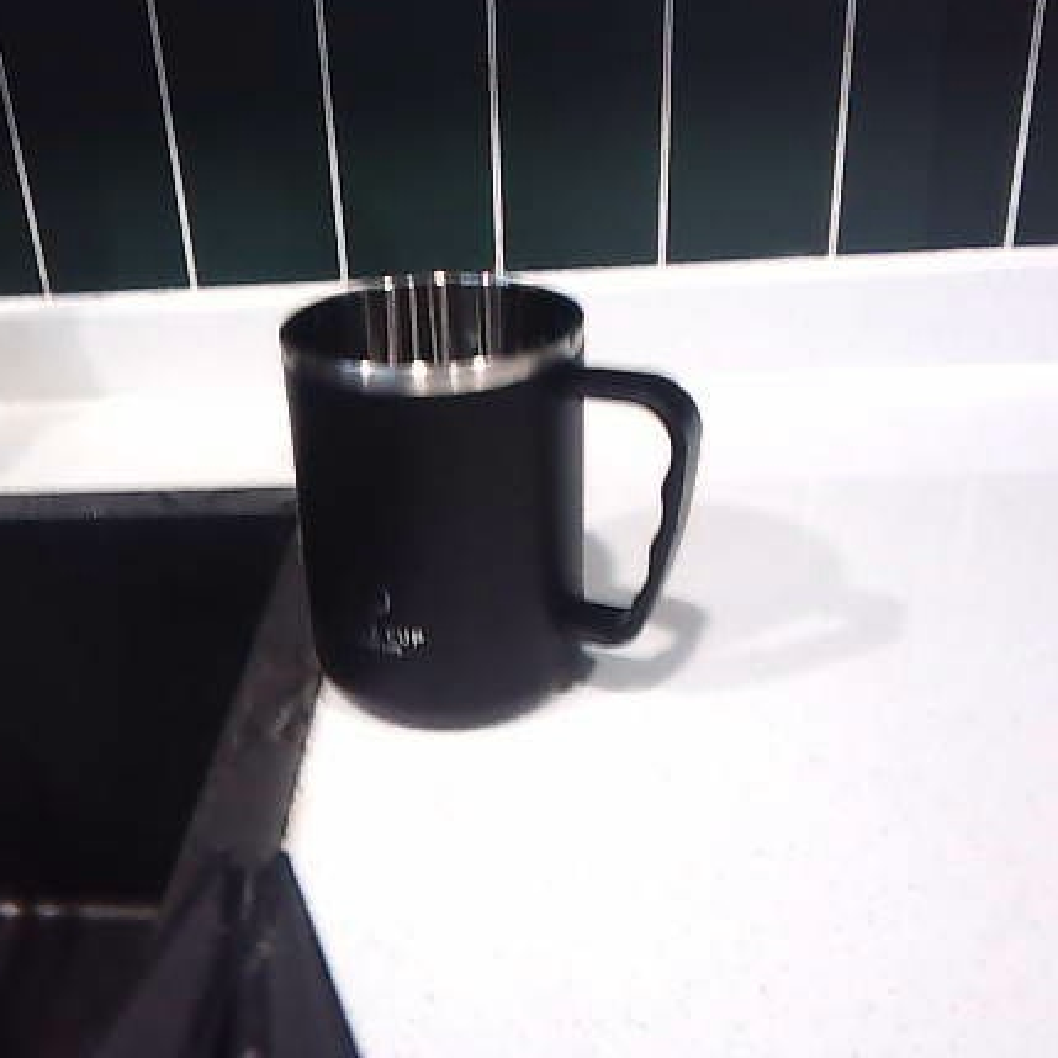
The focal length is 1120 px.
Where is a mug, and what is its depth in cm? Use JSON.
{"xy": [440, 390], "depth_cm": 28.1}
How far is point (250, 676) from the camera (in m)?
0.348
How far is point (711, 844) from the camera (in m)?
0.273
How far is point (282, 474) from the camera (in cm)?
48.8
